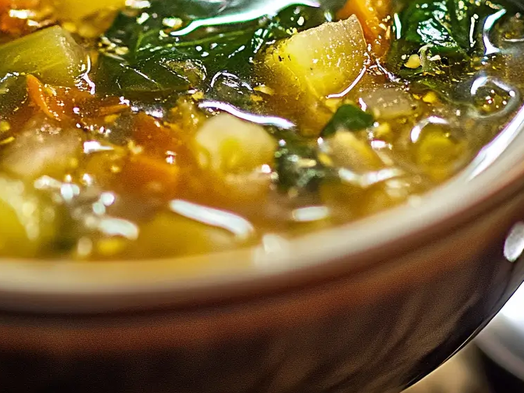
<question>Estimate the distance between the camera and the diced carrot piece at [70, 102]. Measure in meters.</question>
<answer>about 0.225 m</answer>
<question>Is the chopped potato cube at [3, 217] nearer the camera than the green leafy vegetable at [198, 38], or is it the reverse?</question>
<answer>the chopped potato cube</answer>
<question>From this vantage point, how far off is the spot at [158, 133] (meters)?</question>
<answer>about 0.218 m</answer>
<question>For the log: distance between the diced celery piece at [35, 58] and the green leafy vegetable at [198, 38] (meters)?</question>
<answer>about 0.028 m</answer>
